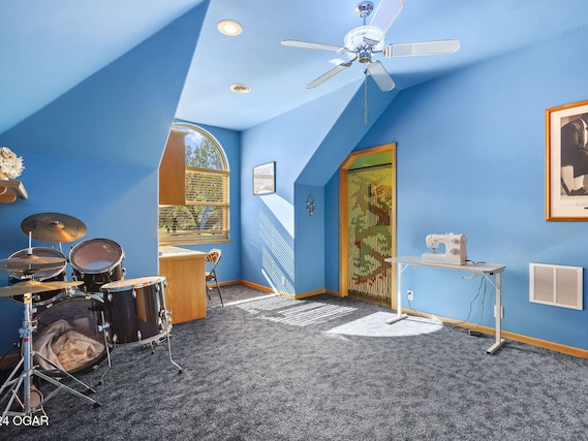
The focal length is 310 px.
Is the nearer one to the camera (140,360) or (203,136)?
(140,360)

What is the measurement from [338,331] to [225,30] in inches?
121

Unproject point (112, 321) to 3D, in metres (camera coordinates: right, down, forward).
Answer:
(-1.26, 0.70, 2.21)

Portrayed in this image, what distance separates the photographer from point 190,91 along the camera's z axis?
398 cm

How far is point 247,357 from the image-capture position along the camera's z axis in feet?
9.03

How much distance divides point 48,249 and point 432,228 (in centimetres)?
384

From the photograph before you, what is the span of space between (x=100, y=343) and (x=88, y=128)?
1.83 m

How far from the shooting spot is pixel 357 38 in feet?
7.15

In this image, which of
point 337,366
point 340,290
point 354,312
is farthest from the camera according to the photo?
point 340,290

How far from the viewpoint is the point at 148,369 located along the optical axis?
2.59 m

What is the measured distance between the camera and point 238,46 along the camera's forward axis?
9.59ft

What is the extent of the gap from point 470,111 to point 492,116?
24 cm

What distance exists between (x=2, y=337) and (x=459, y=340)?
4.15 metres

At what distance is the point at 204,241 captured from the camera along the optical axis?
550 centimetres

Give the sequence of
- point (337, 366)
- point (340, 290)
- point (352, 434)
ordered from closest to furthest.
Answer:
point (352, 434) < point (337, 366) < point (340, 290)

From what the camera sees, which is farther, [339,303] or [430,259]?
[339,303]

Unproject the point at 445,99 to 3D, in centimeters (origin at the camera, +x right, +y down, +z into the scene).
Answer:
(177, -140, 360)

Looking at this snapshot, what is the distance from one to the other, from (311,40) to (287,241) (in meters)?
2.81

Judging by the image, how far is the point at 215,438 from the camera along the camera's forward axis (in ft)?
5.73

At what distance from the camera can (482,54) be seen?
3.12m

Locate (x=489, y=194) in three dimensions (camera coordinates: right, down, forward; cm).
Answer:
(206, -27, 325)

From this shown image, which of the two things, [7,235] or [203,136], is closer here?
[7,235]

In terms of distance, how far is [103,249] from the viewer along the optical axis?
8.98ft
